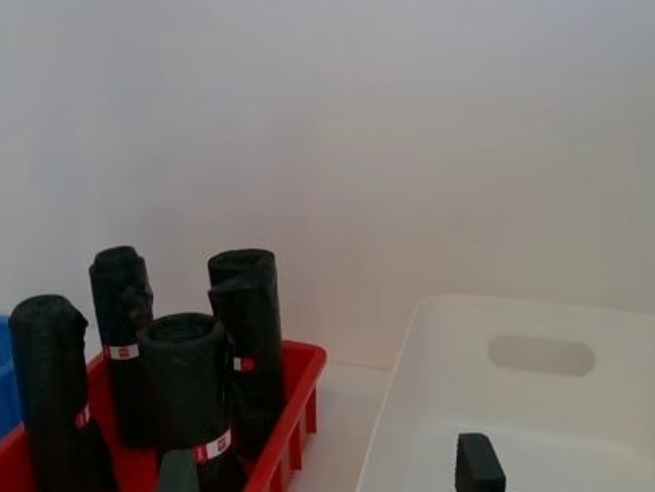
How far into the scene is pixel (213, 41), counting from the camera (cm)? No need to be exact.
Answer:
54 cm.
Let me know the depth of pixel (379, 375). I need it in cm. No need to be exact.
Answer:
61 cm.
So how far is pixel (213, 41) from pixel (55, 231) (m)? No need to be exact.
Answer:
0.27 m.
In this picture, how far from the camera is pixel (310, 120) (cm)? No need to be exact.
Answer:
55 cm.
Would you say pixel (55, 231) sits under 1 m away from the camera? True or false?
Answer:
True.
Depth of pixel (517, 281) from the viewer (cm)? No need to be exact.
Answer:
55 cm.
